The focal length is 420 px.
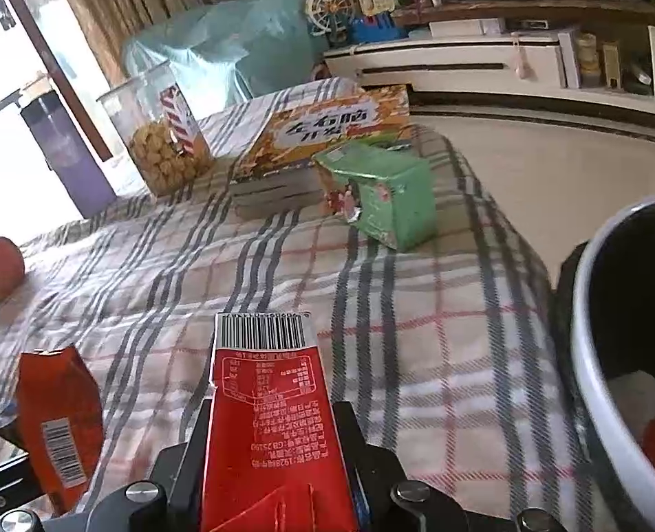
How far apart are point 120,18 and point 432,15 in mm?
1819

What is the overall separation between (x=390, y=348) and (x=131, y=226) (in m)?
0.358

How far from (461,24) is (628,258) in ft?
5.362

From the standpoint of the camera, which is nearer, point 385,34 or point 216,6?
point 385,34

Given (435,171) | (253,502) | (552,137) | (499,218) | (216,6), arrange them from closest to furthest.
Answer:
(253,502) < (499,218) < (435,171) < (552,137) < (216,6)

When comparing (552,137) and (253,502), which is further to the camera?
(552,137)

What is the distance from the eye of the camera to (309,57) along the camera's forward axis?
187.5 cm

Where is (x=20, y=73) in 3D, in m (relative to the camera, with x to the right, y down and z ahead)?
(-2.627, -1.811, 2.746)

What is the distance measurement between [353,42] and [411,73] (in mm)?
375

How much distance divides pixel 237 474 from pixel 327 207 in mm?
249

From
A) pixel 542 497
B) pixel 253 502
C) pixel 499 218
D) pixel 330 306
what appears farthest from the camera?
pixel 499 218

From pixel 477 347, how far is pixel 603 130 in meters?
1.541

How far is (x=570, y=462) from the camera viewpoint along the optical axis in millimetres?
118

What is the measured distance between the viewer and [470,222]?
0.244 metres

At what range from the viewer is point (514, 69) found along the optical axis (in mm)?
1375

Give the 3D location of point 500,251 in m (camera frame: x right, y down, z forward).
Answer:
(0.093, -0.009, 0.214)

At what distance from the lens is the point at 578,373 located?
13.5 cm

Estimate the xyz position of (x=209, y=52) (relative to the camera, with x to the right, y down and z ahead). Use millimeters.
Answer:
(-534, -1047, 1809)

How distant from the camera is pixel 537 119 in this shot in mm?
1423

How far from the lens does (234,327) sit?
0.129 meters

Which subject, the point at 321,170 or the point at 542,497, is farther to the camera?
the point at 321,170

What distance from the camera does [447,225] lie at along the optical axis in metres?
0.248

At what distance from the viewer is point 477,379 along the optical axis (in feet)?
0.532
